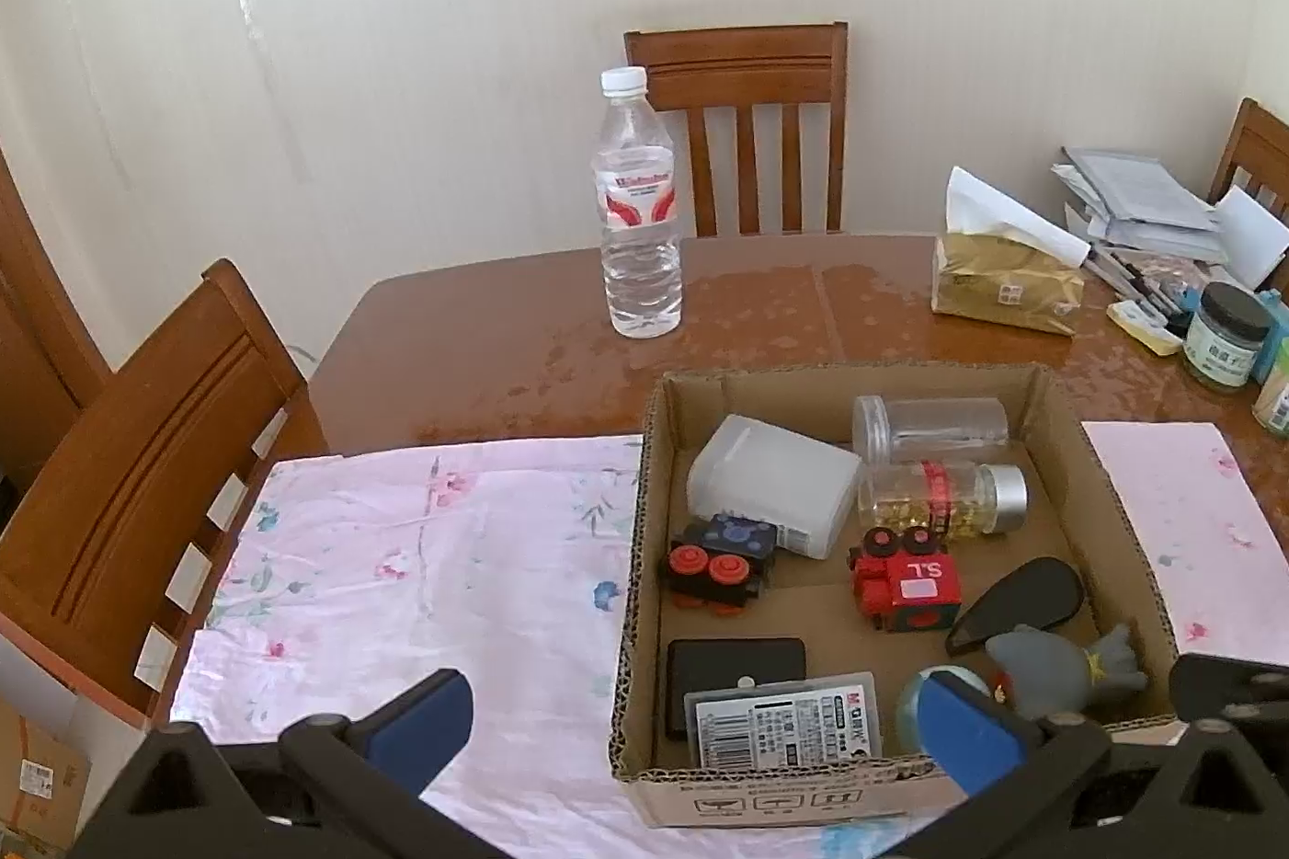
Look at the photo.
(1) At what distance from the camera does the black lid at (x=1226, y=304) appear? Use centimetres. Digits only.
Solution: 43.1
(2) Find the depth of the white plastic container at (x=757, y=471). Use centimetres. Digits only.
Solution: 36.8
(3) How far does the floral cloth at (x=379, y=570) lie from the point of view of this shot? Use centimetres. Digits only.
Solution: 41.1
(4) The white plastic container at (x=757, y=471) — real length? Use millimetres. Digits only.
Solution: 88
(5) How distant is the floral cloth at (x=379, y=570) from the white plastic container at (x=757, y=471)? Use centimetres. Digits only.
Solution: 25.0
